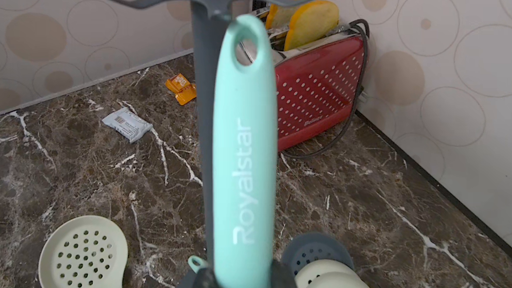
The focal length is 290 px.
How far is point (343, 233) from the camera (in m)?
0.47
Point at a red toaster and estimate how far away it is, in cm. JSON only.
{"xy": [319, 69], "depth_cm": 46.5}
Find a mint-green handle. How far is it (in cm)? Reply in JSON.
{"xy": [246, 85], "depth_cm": 9.1}
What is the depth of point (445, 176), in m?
0.56
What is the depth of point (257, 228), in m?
0.09
